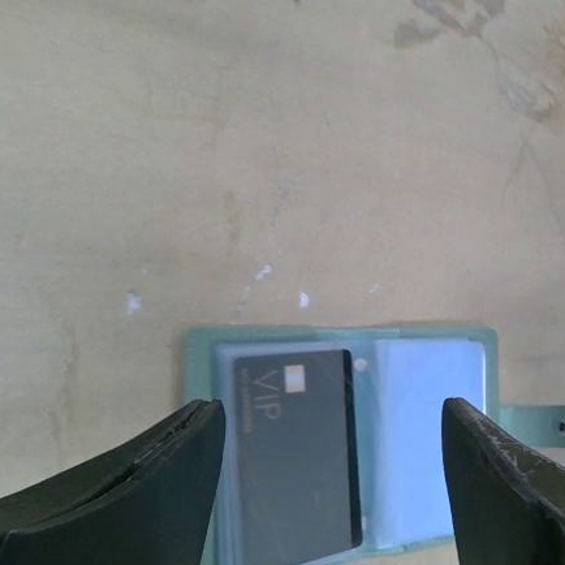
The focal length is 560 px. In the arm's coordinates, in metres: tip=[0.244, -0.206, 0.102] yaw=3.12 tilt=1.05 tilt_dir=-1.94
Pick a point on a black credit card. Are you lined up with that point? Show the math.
Black credit card: pixel (296, 406)
Spot straight below the gripper: (224, 402)
Offset right in the picture ≈ 0.026 m
Offset up in the picture ≈ -0.001 m
Picture right, in the arm's axes = (cos(yaw), sin(yaw)) = (cos(3.12), sin(3.12)) = (-1.000, 0.022)
Picture up, in the arm's axes = (-sin(yaw), cos(yaw)) = (-0.022, -1.000)
Move = offset right × picture right + offset up × picture up = 0.026 × (-1.000, 0.022) + (-0.001) × (-0.022, -1.000) = (-0.026, 0.002) m
Goal = tip + move = (0.244, -0.206) + (-0.026, 0.002) = (0.218, -0.204) m
Length of the move = √((-0.026)² + 0.002²) = 0.026 m
Lined up (within 0.02 m)? 0.026 ≥ 0.02, so no
